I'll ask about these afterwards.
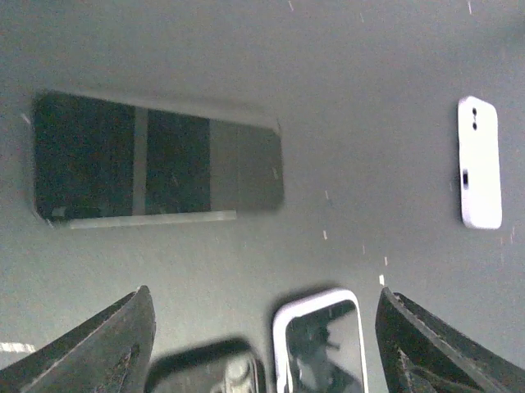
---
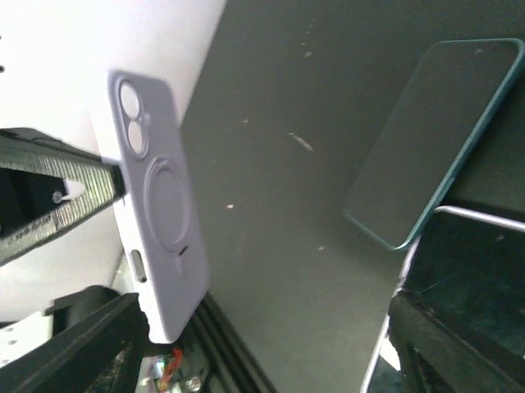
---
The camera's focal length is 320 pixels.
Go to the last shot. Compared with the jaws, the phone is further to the right in the image.
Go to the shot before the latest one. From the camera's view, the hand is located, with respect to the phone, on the left.
